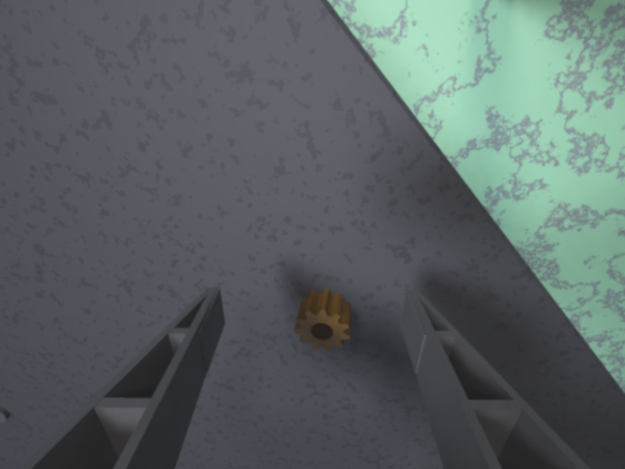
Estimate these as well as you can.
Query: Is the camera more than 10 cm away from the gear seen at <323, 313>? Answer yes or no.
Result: Yes
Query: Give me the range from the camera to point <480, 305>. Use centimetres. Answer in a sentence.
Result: It's 16.2 cm away.
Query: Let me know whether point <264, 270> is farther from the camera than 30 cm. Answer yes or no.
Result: No
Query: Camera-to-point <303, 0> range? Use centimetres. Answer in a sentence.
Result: The depth is 11.5 cm.
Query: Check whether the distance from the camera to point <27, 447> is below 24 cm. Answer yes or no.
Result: No
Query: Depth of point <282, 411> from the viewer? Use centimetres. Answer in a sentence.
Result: Its depth is about 22.8 cm.
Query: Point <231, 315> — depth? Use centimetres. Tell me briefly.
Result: Around 19.2 cm.
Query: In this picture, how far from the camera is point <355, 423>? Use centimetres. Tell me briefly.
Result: Roughly 22.2 cm from the viewpoint.
